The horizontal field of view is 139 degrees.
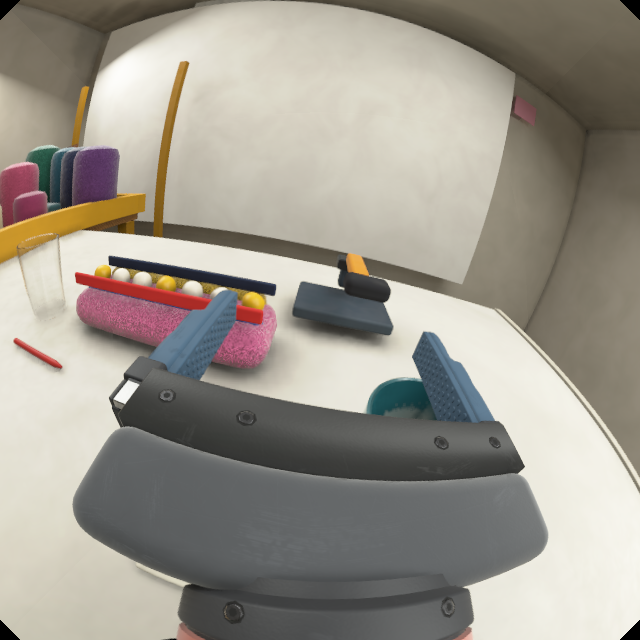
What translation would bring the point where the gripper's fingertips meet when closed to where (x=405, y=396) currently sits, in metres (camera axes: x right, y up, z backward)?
(0.058, -0.053, -0.031)

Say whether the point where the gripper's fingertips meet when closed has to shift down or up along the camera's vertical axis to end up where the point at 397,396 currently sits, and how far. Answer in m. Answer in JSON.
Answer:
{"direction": "down", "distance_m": 0.052}

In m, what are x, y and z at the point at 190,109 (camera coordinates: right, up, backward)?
(-0.820, 1.334, -1.155)

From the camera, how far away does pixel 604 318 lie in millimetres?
1142

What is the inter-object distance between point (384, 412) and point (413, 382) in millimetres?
33

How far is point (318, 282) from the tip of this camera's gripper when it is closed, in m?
0.501

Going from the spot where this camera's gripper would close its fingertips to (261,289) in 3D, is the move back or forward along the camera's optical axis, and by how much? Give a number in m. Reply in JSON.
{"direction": "forward", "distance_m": 0.201}

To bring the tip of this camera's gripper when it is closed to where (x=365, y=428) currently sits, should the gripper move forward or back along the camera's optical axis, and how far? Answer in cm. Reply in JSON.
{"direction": "back", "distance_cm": 9.1}

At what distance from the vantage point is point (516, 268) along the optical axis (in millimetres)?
1802

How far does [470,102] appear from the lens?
42.06 inches

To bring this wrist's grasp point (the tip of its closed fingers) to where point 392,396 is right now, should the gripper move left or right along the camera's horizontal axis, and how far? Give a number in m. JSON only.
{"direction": "right", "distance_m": 0.046}

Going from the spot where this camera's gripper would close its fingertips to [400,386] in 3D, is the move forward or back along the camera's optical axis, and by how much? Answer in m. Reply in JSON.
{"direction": "forward", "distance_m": 0.025}

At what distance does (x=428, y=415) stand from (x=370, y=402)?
73 mm

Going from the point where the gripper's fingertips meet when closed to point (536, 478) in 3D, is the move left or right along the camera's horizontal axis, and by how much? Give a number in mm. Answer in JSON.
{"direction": "right", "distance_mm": 281}

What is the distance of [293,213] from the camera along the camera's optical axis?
1502 millimetres

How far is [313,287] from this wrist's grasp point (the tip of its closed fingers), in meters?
0.349

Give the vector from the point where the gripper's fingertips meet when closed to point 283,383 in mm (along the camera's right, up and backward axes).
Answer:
(-51, -74, -163)

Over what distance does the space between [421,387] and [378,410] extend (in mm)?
36

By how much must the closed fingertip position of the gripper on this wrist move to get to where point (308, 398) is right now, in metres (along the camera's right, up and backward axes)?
(-0.020, -0.089, -0.150)

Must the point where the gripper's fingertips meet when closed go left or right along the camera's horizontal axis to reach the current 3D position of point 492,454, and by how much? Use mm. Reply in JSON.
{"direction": "right", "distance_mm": 43}
